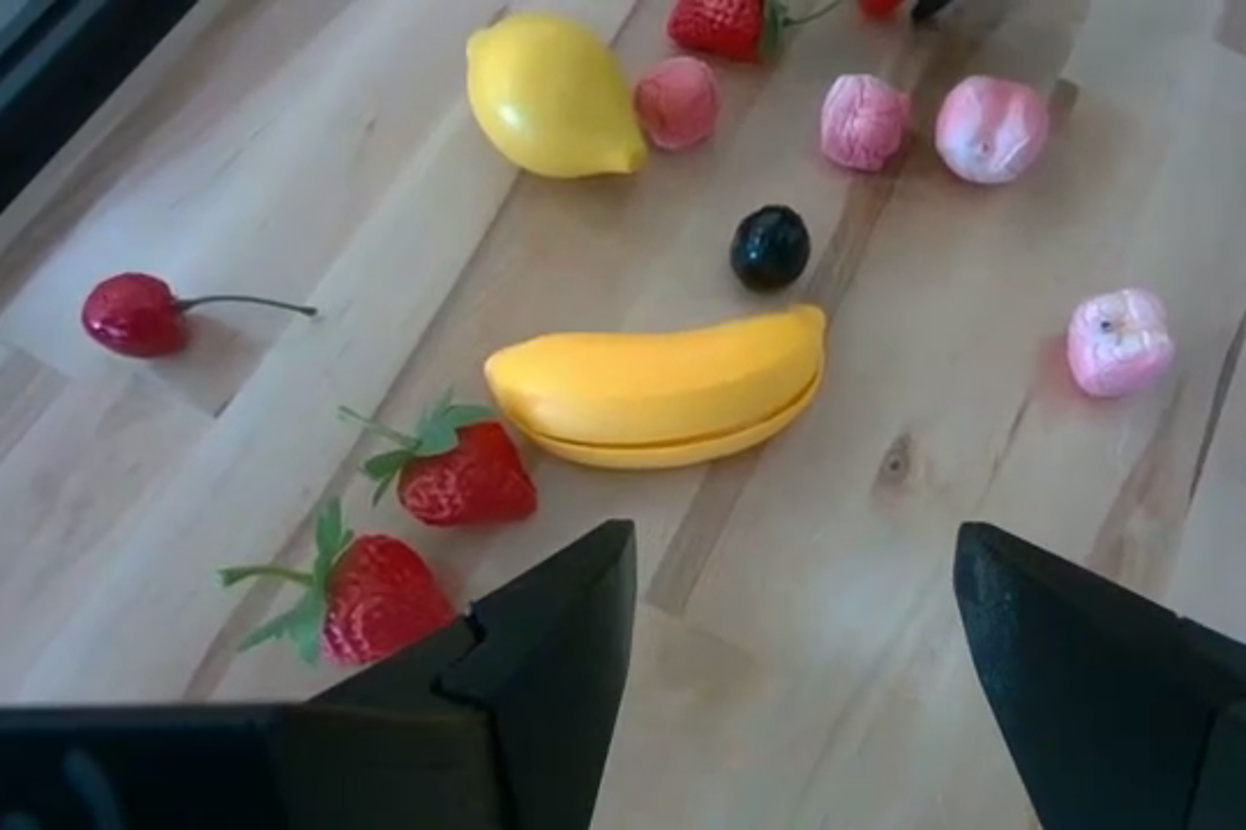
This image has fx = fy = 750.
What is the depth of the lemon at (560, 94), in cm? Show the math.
Physical span ≈ 4.6 cm
Edge pixels: (470, 102), (629, 88)
Span in pixels = √((629 - 470)² + (102 - 88)²) = 160 px
Distance = focal length · physical span / span in pixels = 750 · 4.6 / 160 = 21.6 cm
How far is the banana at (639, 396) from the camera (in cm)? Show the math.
Physical span ≈ 8.5 cm
Edge pixels: (506, 413), (820, 375)
Span in pixels = √((820 - 506)² + (413 - 375)²) = 316 px
Distance = focal length · physical span / span in pixels = 750 · 8.5 / 316 = 20.2 cm
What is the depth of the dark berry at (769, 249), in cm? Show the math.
Physical span ≈ 2.4 cm
Edge pixels: (769, 206), (769, 289)
Span in pixels = 289 - 206 = 83 px
Distance = focal length · physical span / span in pixels = 750 · 2.4 / 83 = 21.7 cm
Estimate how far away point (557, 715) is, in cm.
7.2
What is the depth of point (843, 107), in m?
0.227
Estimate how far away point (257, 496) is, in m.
0.207
